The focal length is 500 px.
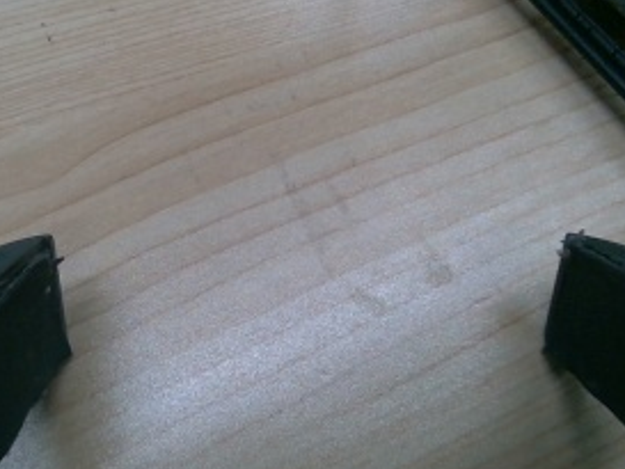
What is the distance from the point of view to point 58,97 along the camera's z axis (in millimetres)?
119

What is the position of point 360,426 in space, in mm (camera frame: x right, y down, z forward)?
(9, 36, 94)

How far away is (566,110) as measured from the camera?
13.1 centimetres

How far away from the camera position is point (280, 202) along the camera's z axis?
113 millimetres

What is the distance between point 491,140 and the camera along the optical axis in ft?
0.411

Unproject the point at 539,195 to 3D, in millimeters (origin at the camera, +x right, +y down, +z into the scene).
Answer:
(51, -9, 120)

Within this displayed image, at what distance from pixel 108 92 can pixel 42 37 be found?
2.9cm

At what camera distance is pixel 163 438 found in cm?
8.9

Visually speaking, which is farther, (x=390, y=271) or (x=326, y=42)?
(x=326, y=42)

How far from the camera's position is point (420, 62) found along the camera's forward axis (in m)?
0.134

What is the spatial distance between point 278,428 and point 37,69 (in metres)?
0.107

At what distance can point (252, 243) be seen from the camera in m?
0.108

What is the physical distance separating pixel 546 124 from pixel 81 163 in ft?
0.371

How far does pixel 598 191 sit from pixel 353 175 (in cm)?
5.6

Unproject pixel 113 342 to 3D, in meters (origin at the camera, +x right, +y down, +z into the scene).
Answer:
(-0.040, 0.021, 0.095)

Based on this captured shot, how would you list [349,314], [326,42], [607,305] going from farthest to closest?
[326,42]
[349,314]
[607,305]

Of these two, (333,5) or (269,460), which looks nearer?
(269,460)

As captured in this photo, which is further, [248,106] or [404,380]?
[248,106]

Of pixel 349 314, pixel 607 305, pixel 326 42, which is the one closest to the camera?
pixel 607 305

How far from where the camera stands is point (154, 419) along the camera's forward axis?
0.090 meters

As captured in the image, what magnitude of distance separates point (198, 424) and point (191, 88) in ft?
0.264

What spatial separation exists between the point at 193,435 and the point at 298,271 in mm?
38

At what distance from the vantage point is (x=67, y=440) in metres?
0.087
